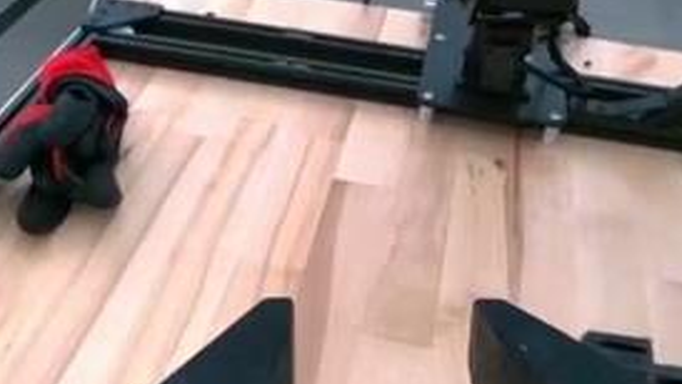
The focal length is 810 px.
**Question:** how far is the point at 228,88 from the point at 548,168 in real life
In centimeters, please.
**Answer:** 28.5cm

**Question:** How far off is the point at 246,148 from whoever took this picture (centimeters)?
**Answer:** 65.3cm

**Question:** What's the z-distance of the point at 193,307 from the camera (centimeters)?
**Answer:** 51.6cm

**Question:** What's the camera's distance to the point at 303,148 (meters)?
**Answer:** 0.659m

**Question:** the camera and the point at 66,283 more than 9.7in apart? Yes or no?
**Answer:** Yes

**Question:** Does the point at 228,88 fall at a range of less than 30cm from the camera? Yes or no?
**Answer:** No

